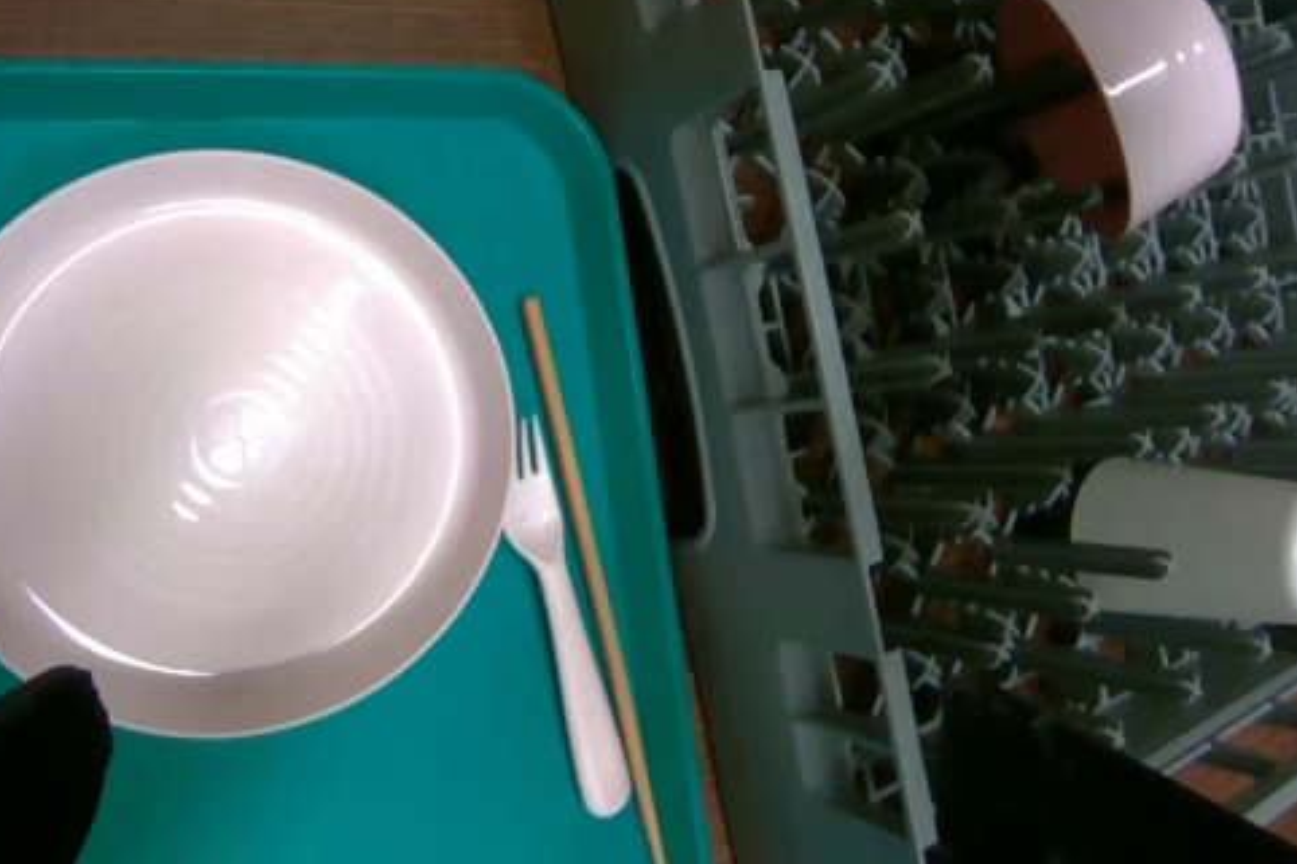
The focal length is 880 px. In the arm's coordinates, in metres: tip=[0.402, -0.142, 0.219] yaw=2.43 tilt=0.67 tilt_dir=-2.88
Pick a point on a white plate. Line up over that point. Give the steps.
White plate: pixel (213, 421)
Going straight down, the gripper lands at: (257, 550)
Error right in the image: about -0.015 m
Error up in the image: about 0.042 m
Image right, in the arm's axes = (cos(yaw), sin(yaw)) = (cos(2.43), sin(2.43)) = (-0.757, 0.653)
Image up, in the arm's axes = (-sin(yaw), cos(yaw)) = (-0.653, -0.757)
Move = error right * image right + error up * image up = -0.015 * (-0.757, 0.653) + 0.042 * (-0.653, -0.757) = (-0.016, -0.042) m
Target = tip + move = (0.402, -0.142) + (-0.016, -0.042) = (0.386, -0.184) m
Length of the move = sqrt((-0.016)^2 + (-0.042)^2) = 0.045 m
Lined up before the move (within 0.02 m)? 0.045 >= 0.02, so no
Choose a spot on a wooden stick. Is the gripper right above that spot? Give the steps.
Wooden stick: pixel (531, 305)
Going straight down, the gripper lands at: (257, 550)
Error right in the image: about 0.098 m
Error up in the image: about 0.091 m
Image right, in the arm's axes = (cos(yaw), sin(yaw)) = (cos(2.43), sin(2.43)) = (-0.757, 0.653)
Image up, in the arm's axes = (-sin(yaw), cos(yaw)) = (-0.653, -0.757)
Move = error right * image right + error up * image up = 0.098 * (-0.757, 0.653) + 0.091 * (-0.653, -0.757) = (-0.134, -0.005) m
Target = tip + move = (0.402, -0.142) + (-0.134, -0.005) = (0.268, -0.147) m
Length of the move = sqrt((-0.134)^2 + (-0.005)^2) = 0.134 m
Lined up (within 0.02 m)? 0.134 >= 0.02, so no
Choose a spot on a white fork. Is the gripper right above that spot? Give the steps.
White fork: pixel (531, 507)
Going straight down, the gripper lands at: (257, 550)
Error right in the image: about 0.099 m
Error up in the image: about 0.014 m
Image right, in the arm's axes = (cos(yaw), sin(yaw)) = (cos(2.43), sin(2.43)) = (-0.757, 0.653)
Image up, in the arm's axes = (-sin(yaw), cos(yaw)) = (-0.653, -0.757)
Move = error right * image right + error up * image up = 0.099 * (-0.757, 0.653) + 0.014 * (-0.653, -0.757) = (-0.084, 0.054) m
Target = tip + move = (0.402, -0.142) + (-0.084, 0.054) = (0.318, -0.088) m
Length of the move = sqrt((-0.084)^2 + 0.054^2) = 0.100 m
Lined up (within 0.02 m)? 0.100 >= 0.02, so no
